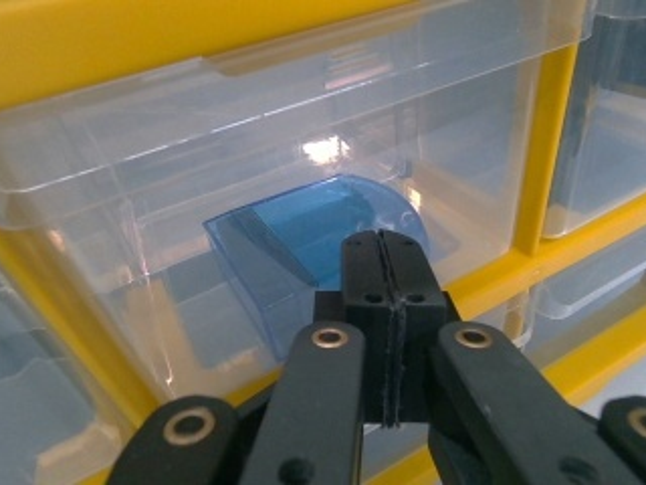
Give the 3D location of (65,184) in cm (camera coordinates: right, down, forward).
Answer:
(-4.1, -0.9, 7.0)

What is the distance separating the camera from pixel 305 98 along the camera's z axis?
79mm

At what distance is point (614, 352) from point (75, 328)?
9.23 inches

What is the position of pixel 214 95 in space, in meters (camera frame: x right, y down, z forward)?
(-0.018, -0.024, 0.072)

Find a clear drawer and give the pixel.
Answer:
[287, 203]

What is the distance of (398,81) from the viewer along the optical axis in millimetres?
85

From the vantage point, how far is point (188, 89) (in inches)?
2.72

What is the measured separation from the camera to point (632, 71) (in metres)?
0.118

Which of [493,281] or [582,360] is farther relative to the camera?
[582,360]

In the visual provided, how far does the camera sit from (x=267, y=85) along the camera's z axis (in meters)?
0.075

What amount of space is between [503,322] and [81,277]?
12.5 centimetres

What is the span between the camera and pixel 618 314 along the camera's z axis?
0.717ft

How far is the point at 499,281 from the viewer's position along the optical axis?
0.136 m

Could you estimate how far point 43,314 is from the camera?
79mm

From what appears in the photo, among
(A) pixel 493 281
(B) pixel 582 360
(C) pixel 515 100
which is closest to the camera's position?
(C) pixel 515 100

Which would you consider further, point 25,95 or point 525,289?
point 525,289

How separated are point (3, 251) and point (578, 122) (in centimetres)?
13.4

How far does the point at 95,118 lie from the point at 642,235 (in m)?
0.182
